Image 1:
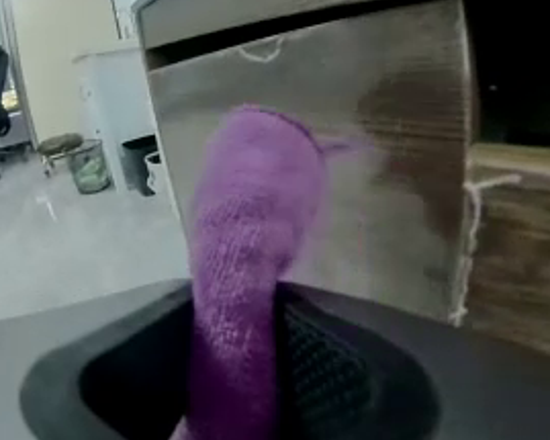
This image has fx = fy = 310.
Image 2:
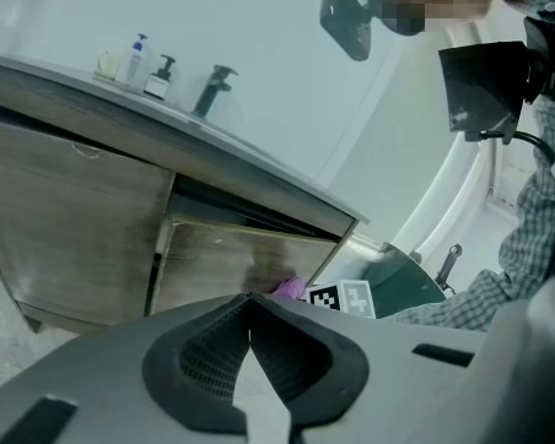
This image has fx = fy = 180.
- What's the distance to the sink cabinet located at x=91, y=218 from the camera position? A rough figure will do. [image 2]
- Around 20 centimeters.
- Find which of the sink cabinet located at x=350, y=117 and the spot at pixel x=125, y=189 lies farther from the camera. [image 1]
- The spot at pixel x=125, y=189.
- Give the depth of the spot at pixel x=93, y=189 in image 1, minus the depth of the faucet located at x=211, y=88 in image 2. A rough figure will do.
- 117 centimeters.
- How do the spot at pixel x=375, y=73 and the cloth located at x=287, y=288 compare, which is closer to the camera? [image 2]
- The cloth located at x=287, y=288.
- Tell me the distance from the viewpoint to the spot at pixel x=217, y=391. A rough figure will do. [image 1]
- Around 10 centimeters.
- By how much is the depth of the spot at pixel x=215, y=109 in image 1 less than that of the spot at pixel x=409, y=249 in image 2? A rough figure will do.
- 201 centimeters.
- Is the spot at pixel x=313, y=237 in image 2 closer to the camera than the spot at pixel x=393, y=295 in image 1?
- No.
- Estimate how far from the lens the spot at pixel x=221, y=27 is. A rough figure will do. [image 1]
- Around 20 centimeters.
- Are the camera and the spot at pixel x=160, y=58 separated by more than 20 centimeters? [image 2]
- Yes.
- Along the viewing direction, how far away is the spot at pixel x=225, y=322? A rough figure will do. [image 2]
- Around 8 centimeters.
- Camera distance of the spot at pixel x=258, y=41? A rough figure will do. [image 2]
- Around 48 centimeters.
